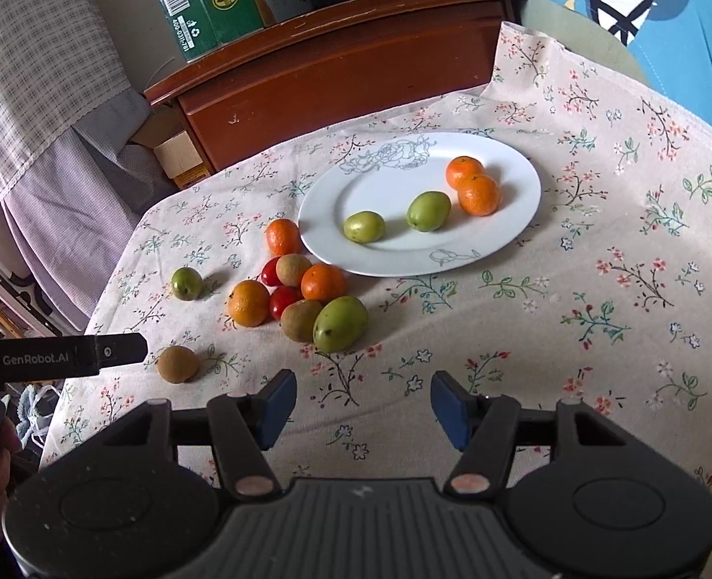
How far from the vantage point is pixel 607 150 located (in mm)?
264

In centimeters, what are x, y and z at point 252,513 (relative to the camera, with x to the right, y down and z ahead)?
(-1.6, 3.5, 4.8)

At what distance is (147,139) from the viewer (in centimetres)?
58.9

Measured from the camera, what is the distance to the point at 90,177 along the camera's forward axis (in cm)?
50.0

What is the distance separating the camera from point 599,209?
0.779ft

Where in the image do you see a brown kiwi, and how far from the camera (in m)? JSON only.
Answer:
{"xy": [177, 364], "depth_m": 0.237}

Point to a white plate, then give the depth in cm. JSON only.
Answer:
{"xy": [395, 255], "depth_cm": 25.6}

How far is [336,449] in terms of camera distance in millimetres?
183

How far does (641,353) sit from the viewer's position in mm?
157

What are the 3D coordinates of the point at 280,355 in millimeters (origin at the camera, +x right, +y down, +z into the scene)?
(-50, 44, 239)

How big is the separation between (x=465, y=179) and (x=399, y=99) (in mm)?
233

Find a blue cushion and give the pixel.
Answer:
(686, 34)

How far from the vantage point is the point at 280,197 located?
37.8 centimetres

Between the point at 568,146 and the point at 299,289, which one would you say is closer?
the point at 299,289

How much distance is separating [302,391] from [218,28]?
0.408 meters

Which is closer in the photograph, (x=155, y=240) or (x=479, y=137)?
(x=479, y=137)

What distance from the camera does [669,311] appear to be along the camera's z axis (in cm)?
16.4

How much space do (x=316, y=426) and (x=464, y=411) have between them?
12.5 cm

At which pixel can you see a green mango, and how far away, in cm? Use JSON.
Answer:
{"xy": [341, 324], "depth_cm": 21.6}

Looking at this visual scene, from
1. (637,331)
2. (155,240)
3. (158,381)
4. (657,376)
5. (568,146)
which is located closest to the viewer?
(657,376)

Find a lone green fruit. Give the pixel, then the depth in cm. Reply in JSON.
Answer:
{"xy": [186, 283], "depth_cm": 29.9}

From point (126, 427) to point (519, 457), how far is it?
0.518ft
